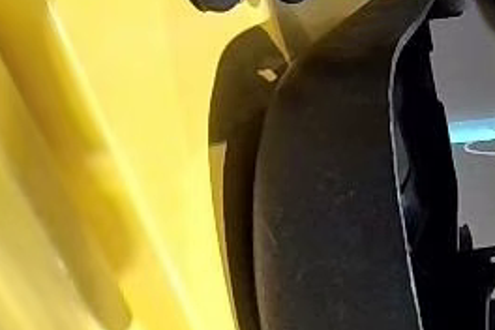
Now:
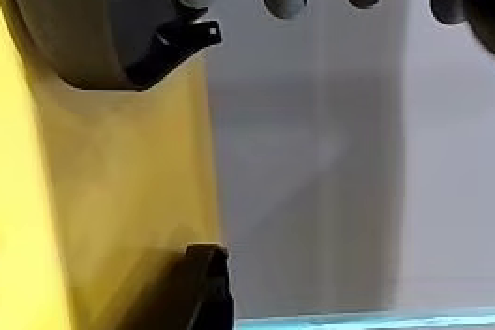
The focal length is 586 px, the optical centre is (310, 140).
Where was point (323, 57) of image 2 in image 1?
out of view
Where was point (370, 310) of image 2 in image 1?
out of view
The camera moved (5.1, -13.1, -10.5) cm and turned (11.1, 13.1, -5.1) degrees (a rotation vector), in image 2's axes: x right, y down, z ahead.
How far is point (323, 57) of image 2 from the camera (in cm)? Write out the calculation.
Match in image 1: out of view, so can't triangulate
Depth ~ 85.9 cm
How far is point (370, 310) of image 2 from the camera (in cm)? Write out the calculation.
Match in image 1: out of view, so can't triangulate
Depth ~ 96.1 cm
